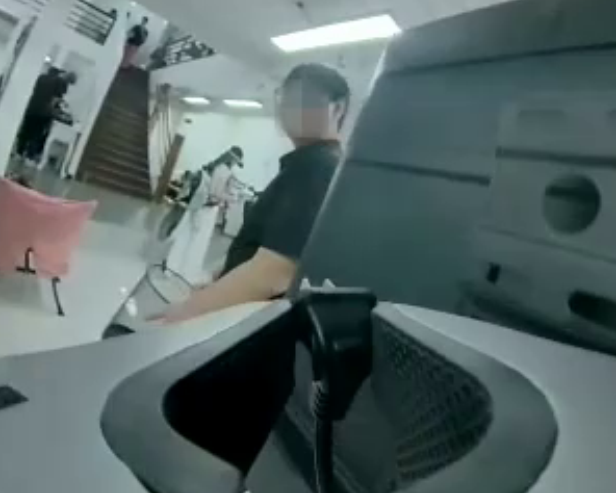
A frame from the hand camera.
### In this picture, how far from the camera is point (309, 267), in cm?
43.4 centimeters

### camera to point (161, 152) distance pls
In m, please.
5.402 meters

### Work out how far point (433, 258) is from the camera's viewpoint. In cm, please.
26.8 centimeters

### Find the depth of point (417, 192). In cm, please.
29.7 centimeters

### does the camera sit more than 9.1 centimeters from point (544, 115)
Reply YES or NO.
YES

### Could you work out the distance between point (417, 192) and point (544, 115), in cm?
13.8 centimeters

